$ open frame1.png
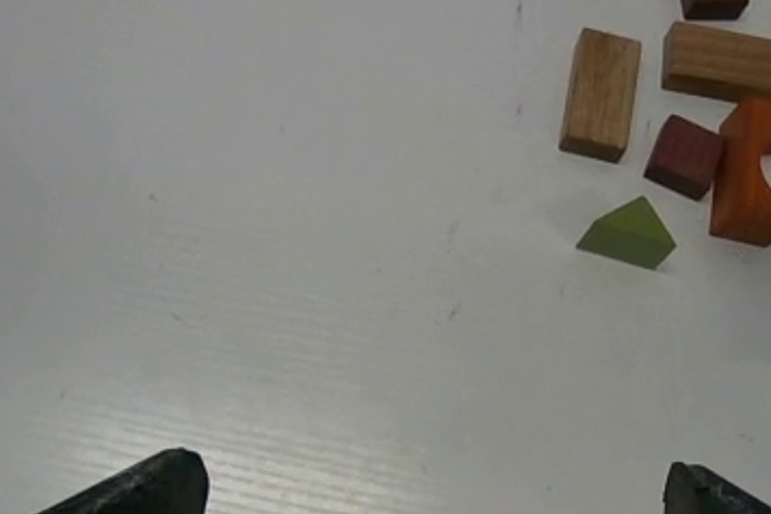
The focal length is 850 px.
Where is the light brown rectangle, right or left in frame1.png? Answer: Right.
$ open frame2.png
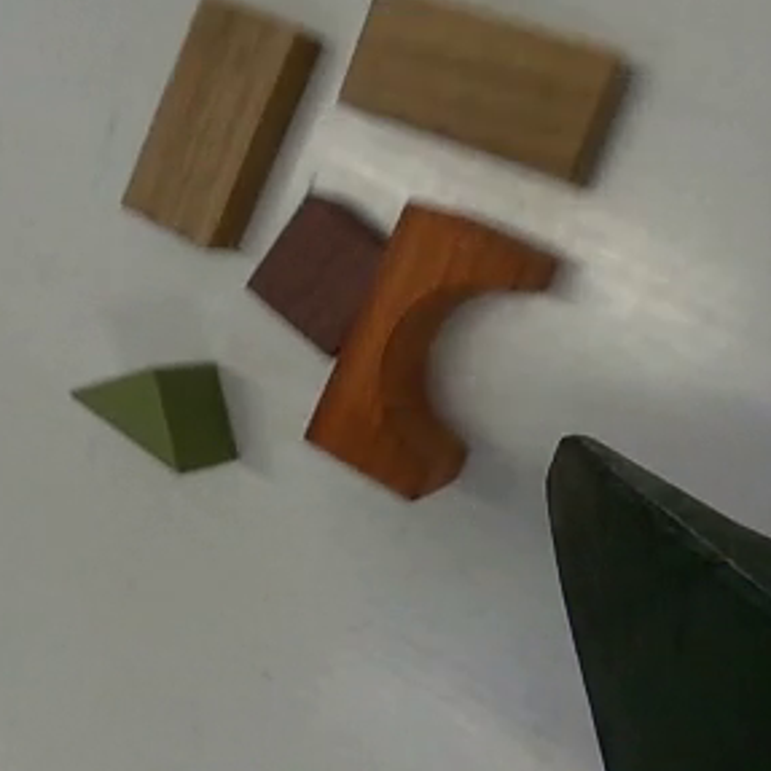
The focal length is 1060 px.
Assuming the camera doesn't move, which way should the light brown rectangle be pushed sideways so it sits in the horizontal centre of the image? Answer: Right.
